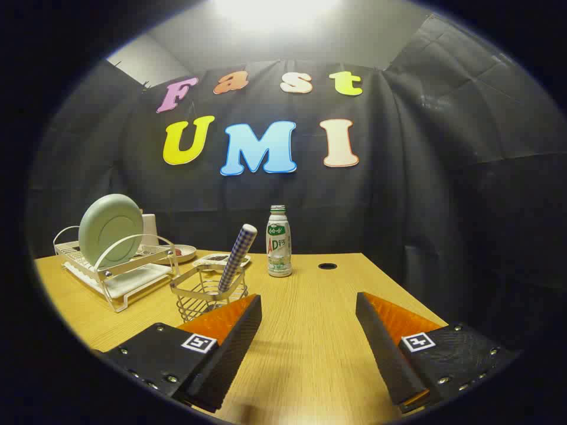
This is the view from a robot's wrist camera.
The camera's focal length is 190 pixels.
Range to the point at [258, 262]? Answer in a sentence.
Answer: That's 56.8cm.
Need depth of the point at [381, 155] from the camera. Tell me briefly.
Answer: 80.9cm, roughly.
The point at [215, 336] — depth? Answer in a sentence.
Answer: It's roughly 7.8cm from the lens.
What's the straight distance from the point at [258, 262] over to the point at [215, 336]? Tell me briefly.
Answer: About 50.1cm, straight-line.
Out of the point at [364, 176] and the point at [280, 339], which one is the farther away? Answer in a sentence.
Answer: The point at [364, 176], it's more distant.
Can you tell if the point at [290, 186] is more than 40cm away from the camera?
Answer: yep
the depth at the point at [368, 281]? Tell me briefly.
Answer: Approximately 33.6cm.
